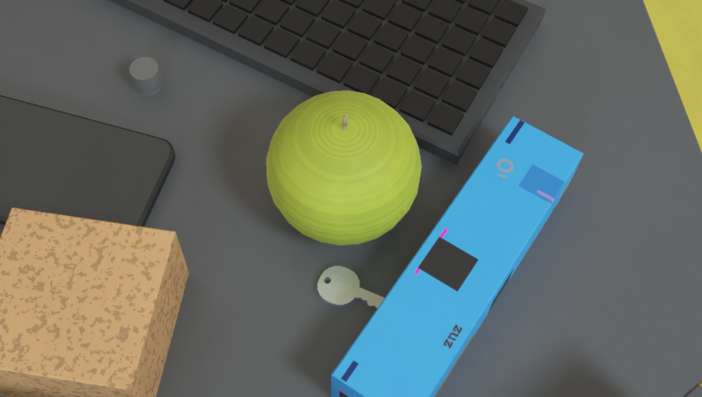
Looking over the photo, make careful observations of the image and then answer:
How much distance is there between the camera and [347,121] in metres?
0.44

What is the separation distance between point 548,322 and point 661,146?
0.462ft

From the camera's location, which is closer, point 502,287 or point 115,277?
point 115,277

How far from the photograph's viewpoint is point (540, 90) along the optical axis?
56.1 centimetres

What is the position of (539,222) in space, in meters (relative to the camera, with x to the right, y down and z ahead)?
(0.100, 0.013, 0.472)

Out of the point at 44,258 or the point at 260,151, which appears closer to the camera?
the point at 44,258

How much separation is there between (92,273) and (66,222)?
32mm

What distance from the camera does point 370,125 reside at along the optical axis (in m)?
0.45

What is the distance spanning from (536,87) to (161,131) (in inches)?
9.24

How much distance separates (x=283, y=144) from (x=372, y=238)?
7.0cm

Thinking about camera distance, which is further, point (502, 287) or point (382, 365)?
point (502, 287)

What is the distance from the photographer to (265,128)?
0.54 metres

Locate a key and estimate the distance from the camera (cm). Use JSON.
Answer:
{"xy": [344, 289], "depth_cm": 48.8}

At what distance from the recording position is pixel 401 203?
0.46 metres

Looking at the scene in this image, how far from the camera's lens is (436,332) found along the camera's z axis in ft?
1.45

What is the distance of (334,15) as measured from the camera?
1.854 feet

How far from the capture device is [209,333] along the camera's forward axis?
47.7cm

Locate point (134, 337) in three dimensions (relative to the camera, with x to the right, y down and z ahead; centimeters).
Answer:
(-10.2, 6.6, 42.1)
